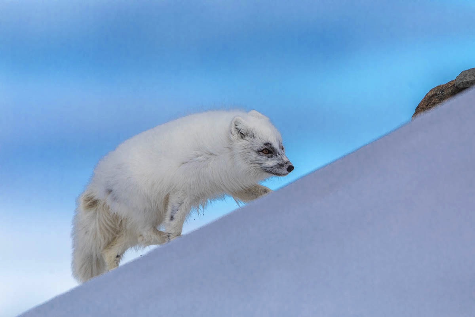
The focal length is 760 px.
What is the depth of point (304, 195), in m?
1.249
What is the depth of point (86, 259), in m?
1.978
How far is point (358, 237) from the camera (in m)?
1.144
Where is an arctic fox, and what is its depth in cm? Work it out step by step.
Location: (170, 182)
Endpoints: (73, 237), (273, 125)
Size in pixels = sqrt((273 - 73)**2 + (237 - 125)**2) = 229 px
Actual size ~ 54.0 cm
Distance = focal length * actual size / size in pixels = 760 * 54.0 / 229 = 179.2 cm
